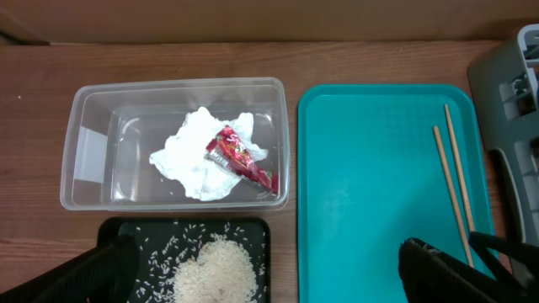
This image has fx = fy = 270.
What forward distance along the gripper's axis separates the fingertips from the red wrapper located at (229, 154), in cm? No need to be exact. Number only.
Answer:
31
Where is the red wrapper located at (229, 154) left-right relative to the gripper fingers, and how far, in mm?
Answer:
64 left
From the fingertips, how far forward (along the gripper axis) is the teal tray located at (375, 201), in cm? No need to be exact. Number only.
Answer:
30
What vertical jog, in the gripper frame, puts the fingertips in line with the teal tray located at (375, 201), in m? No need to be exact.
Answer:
0.20 down
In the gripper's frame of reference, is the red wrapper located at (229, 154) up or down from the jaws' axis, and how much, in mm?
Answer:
119 down
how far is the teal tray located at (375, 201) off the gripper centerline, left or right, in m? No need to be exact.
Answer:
0.17 right
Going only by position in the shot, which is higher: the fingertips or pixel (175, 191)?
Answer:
pixel (175, 191)
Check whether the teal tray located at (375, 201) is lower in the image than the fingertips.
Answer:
no
